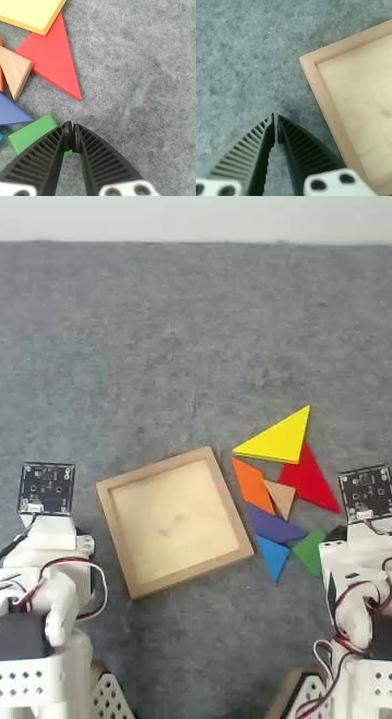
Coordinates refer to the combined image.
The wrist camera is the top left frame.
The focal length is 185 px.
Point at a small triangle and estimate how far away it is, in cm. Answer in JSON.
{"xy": [15, 69], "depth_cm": 15.0}
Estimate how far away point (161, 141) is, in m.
0.156
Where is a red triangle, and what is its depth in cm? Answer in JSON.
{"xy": [52, 56], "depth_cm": 15.9}
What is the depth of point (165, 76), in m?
0.170
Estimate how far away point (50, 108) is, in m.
0.152
